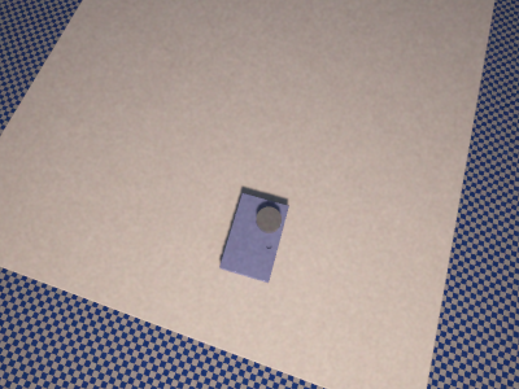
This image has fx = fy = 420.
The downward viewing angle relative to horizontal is 73 deg.
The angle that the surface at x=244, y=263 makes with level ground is 0 deg.
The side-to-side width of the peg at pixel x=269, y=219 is 39 millimeters.
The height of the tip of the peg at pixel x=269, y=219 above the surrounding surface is 15 millimeters.
